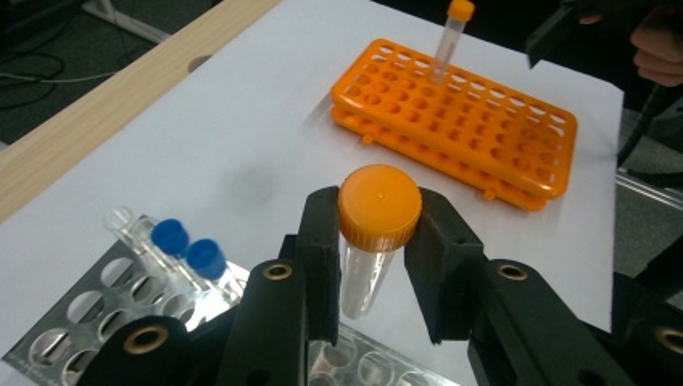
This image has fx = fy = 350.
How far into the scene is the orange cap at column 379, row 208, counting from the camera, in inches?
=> 3.6in
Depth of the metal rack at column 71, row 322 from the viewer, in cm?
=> 19.4cm
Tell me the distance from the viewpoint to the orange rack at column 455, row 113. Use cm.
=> 35.5cm
